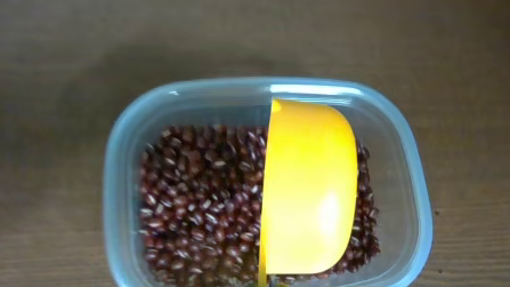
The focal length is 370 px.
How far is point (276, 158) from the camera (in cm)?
9.5
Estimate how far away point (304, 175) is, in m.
0.10
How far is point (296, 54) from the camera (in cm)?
29.4
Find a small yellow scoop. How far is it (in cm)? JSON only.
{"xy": [309, 186], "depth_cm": 9.5}
